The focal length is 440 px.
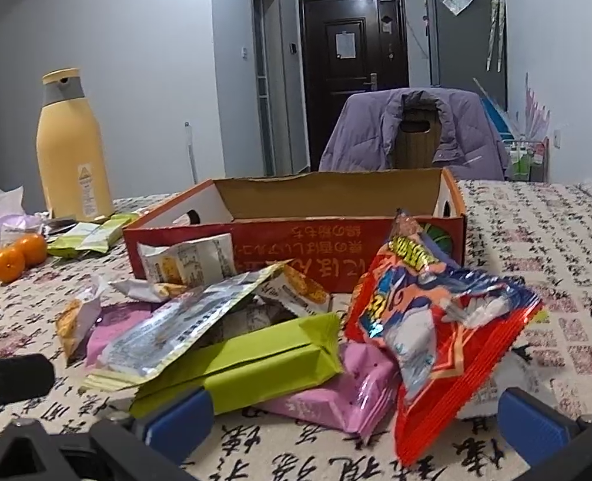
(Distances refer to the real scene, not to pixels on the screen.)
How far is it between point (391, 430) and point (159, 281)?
0.882ft

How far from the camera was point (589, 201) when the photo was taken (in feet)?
2.020

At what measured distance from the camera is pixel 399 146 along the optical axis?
1.346m

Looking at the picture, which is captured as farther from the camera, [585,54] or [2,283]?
[585,54]

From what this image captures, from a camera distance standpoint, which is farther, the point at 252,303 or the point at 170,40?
the point at 170,40

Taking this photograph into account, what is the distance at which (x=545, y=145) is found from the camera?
6.368 ft

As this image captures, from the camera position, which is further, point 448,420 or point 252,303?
point 252,303

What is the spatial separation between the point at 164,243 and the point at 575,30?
71.03 inches

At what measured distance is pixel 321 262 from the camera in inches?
15.06

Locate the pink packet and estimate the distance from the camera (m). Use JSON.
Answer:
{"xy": [333, 398], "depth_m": 0.222}

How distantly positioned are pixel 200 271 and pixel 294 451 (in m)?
0.201

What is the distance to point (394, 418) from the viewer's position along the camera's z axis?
22.6 centimetres

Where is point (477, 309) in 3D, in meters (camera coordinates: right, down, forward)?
(0.083, 0.031, 0.188)

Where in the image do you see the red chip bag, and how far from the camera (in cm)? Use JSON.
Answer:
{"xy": [432, 322], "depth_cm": 19.9}

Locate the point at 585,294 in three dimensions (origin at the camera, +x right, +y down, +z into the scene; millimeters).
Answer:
(260, 44, 331)

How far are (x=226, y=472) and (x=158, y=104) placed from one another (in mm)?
3185

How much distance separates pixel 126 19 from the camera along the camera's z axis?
2.849m

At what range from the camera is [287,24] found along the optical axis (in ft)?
14.344

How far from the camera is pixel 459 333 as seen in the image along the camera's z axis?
190 mm
